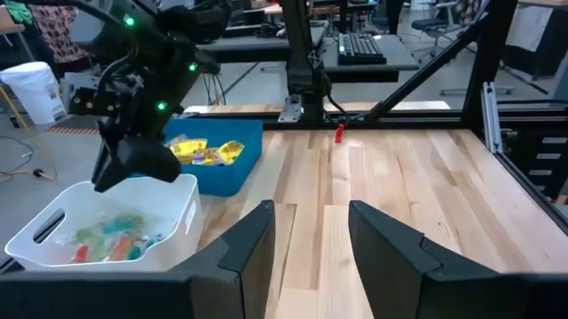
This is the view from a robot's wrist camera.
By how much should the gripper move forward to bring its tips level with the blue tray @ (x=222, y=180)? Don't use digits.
Fourteen inches.

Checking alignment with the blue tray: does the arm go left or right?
Left.

